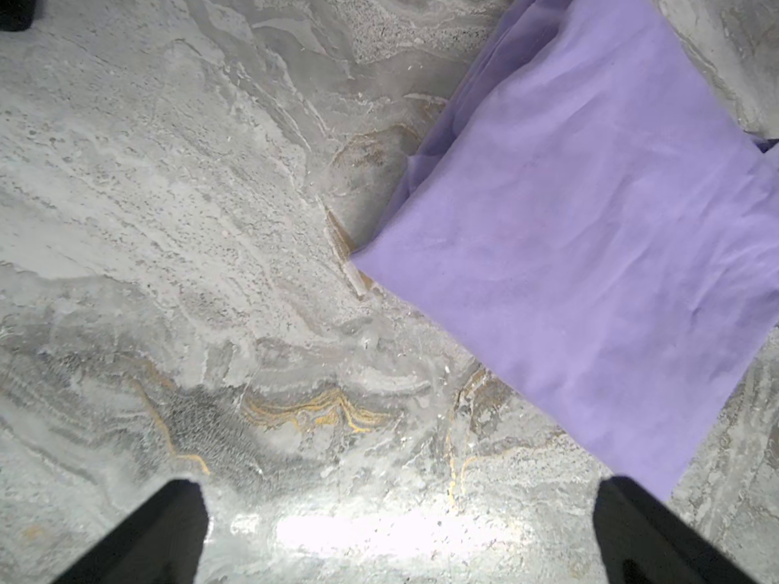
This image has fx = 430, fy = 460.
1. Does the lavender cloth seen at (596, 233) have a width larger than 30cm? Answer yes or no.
no
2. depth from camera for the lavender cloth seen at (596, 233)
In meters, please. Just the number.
0.245
